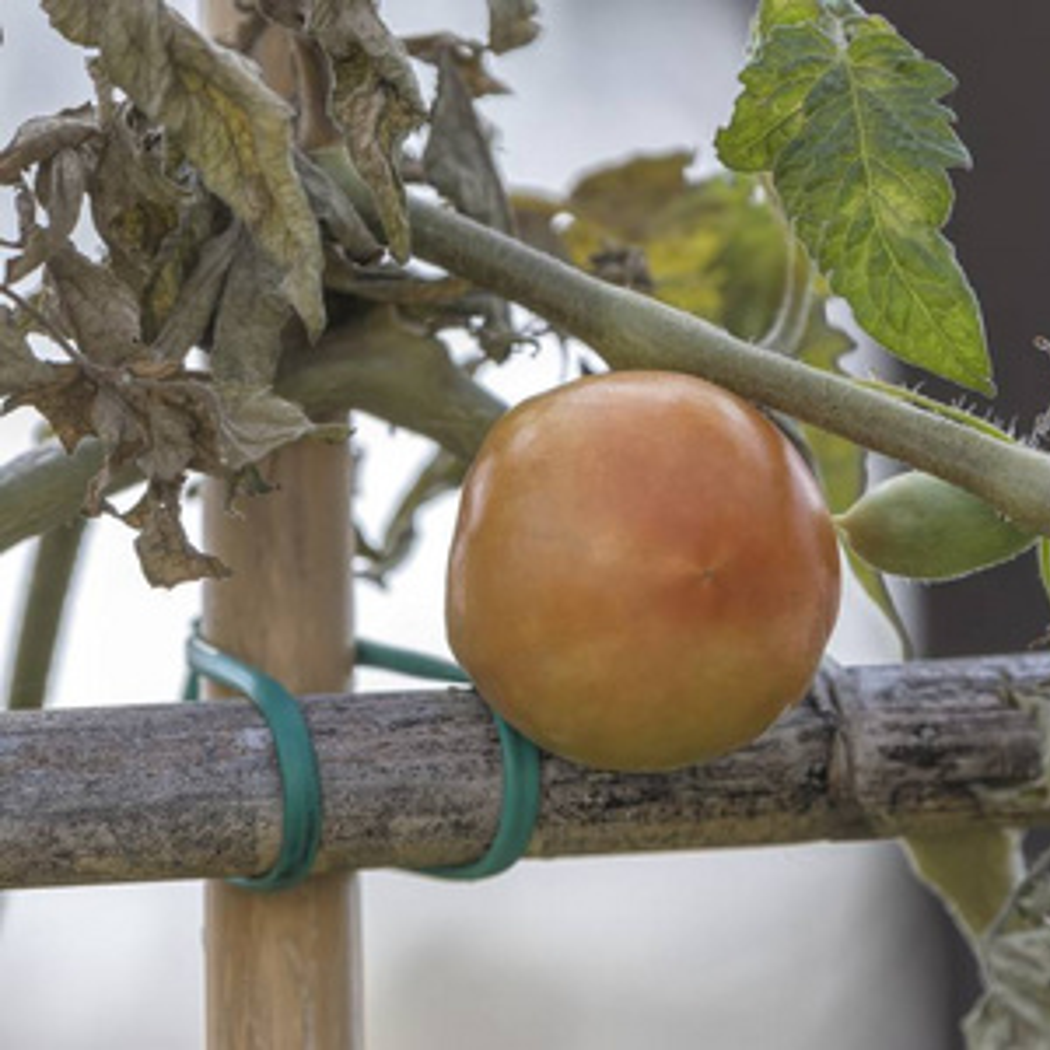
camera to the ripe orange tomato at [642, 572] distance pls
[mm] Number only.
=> 551
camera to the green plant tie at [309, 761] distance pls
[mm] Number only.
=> 575
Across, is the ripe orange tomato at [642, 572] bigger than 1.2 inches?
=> Yes.
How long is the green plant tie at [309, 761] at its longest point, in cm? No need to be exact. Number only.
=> 6
